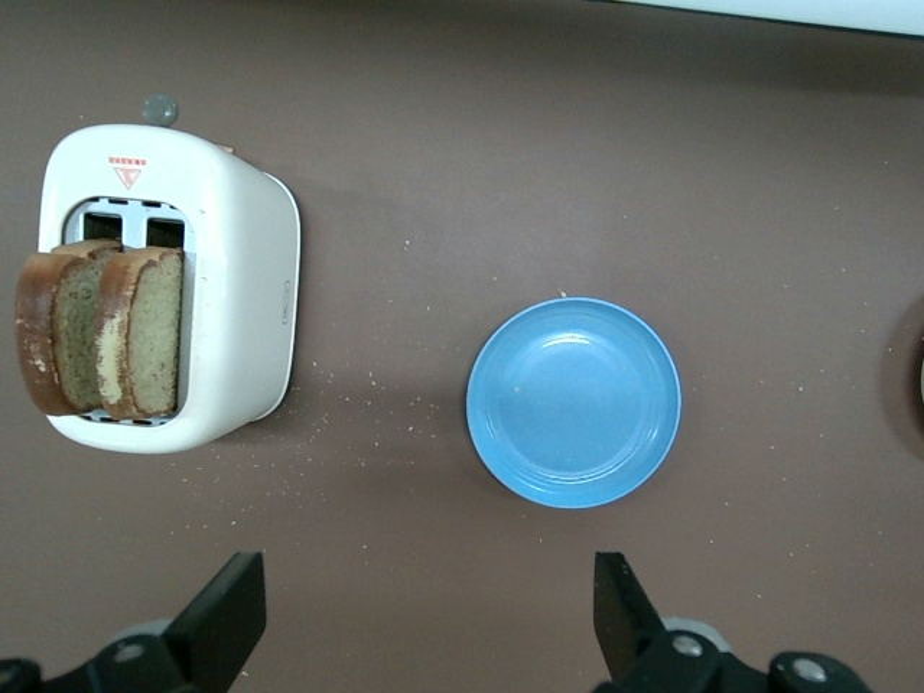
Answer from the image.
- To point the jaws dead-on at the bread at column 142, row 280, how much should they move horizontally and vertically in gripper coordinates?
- It's 17.7 cm left and 9.0 cm up.
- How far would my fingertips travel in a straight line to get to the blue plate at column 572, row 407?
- I'd put it at 38.8 cm.
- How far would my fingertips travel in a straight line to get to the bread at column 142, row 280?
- I'd put it at 25.7 cm.
